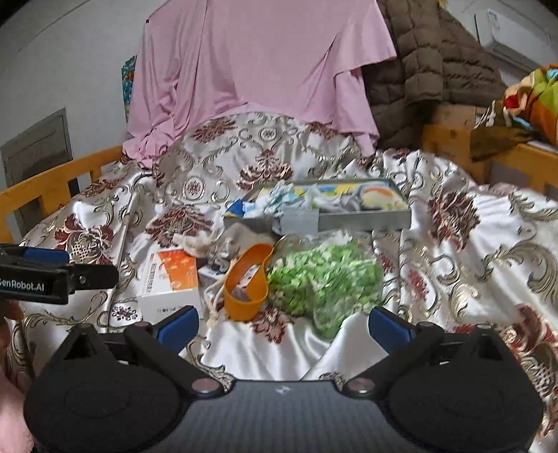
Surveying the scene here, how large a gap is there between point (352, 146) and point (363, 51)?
1.230ft

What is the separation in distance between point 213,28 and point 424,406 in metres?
1.422

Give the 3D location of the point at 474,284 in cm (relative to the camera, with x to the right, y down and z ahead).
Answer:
(26.1, 7.2, 27.9)

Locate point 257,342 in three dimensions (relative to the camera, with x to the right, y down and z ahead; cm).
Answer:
(-2.4, 12.6, 27.0)

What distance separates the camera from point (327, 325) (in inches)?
10.66

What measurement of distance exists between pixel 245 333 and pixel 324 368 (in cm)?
12.0

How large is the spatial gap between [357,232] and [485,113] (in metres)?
0.458

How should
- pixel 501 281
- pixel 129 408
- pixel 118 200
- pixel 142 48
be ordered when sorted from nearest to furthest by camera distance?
pixel 129 408 < pixel 501 281 < pixel 118 200 < pixel 142 48

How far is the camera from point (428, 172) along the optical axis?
1.748 ft

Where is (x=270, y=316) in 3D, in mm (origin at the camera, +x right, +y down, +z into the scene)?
(-10, 108, 307)

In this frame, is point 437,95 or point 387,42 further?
point 387,42

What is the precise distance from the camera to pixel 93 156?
732mm

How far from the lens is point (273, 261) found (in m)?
0.342

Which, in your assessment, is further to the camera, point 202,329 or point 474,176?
point 474,176

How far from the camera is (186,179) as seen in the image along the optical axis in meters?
0.706

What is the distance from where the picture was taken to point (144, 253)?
444mm

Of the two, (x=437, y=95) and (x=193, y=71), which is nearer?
(x=437, y=95)

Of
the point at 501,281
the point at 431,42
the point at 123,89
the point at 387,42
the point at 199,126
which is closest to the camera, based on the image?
the point at 501,281

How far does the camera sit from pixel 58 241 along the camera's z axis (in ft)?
1.079

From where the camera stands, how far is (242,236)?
388mm

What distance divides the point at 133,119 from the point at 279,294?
4.148 ft

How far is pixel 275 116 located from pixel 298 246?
663 millimetres

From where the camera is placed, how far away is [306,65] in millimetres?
1062
